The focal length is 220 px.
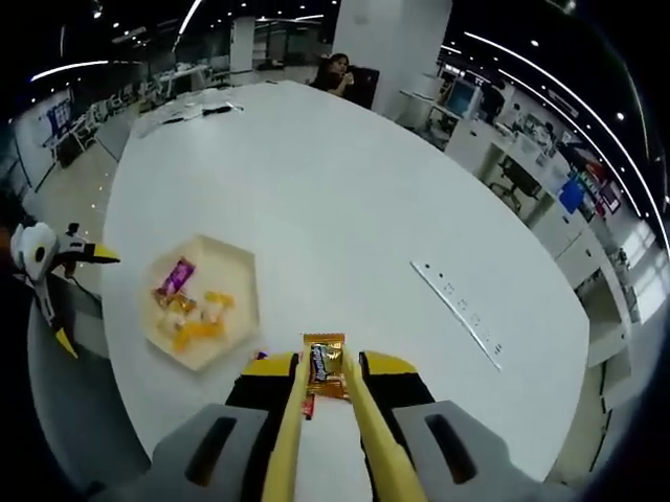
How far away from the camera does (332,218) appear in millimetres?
445

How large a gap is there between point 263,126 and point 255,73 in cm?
527.0

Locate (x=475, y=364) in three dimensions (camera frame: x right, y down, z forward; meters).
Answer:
(0.257, 0.192, 0.296)

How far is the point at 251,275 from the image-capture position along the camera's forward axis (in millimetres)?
324

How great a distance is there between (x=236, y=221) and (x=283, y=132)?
17.44 inches

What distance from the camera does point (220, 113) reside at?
2.517 ft

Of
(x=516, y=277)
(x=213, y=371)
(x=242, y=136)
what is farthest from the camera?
(x=242, y=136)

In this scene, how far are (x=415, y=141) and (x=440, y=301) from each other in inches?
28.56

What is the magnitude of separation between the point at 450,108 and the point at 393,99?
2.494ft

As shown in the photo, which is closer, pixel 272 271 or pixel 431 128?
pixel 272 271

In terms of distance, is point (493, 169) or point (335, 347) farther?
point (493, 169)

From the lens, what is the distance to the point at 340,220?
44.4cm

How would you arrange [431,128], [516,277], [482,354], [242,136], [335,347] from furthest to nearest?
[431,128], [242,136], [516,277], [482,354], [335,347]

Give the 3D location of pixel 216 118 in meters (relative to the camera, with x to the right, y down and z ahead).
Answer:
(-0.492, -0.592, 0.722)

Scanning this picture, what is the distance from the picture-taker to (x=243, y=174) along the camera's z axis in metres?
0.496

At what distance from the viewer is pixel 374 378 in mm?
73

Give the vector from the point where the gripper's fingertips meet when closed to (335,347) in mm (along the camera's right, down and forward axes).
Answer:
(-8, 1, 2)

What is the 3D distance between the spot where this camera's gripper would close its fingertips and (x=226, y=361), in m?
0.223

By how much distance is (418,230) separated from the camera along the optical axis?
46.4 centimetres

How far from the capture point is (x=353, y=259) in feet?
1.283

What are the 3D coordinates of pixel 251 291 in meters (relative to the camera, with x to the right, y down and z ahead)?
(-0.119, 0.053, 0.316)

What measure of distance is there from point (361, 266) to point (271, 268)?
15.4 centimetres

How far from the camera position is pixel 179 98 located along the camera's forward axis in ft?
2.937

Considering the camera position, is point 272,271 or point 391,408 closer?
point 391,408

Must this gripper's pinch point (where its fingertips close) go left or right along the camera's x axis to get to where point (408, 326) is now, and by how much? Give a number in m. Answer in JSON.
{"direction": "right", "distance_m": 0.114}

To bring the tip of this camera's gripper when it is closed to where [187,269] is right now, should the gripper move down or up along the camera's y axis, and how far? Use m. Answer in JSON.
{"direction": "up", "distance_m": 0.034}

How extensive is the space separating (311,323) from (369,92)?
8.957ft
